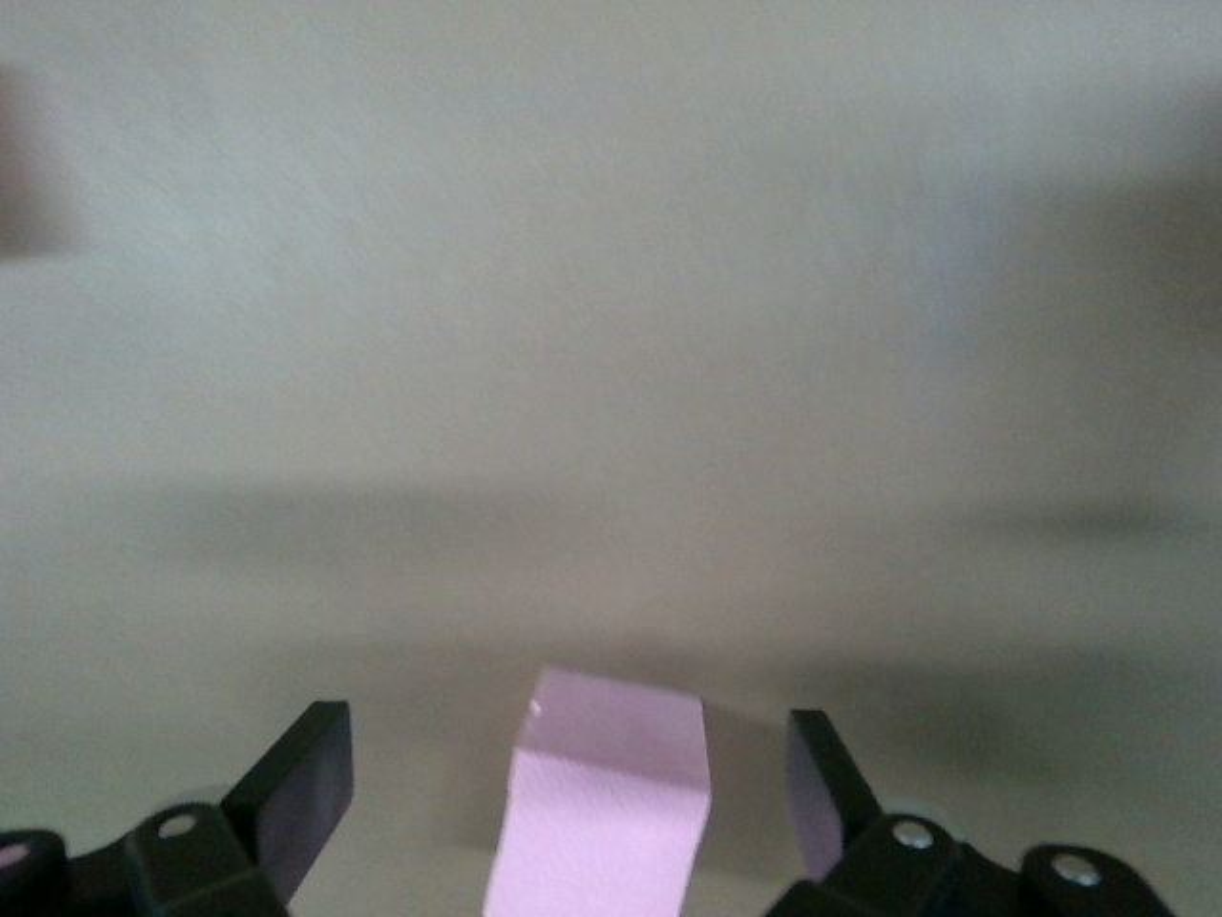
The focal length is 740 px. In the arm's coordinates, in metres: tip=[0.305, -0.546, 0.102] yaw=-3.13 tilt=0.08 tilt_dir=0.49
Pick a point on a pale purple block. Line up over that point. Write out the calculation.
Pale purple block: pixel (608, 774)
Going straight down, the gripper lands at: (609, 597)
Error right in the picture ≈ 0.004 m
Error up in the picture ≈ -0.036 m
Picture right, in the arm's axes = (cos(yaw), sin(yaw)) = (cos(-3.13), sin(-3.13)) = (-1.000, -0.012)
Picture up, in the arm's axes = (-sin(yaw), cos(yaw)) = (0.012, -1.000)
Move = error right × picture right + error up × picture up = 0.004 × (-1.000, -0.012) + (-0.036) × (0.012, -1.000) = (-0.004, 0.036) m
New position = tip + move = (0.305, -0.546) + (-0.004, 0.036) = (0.301, -0.510) m
Distance to move = √((-0.004)² + 0.036²) = 0.036 m
Lined up before the move (within 0.02 m)? 0.036 ≥ 0.02, so no
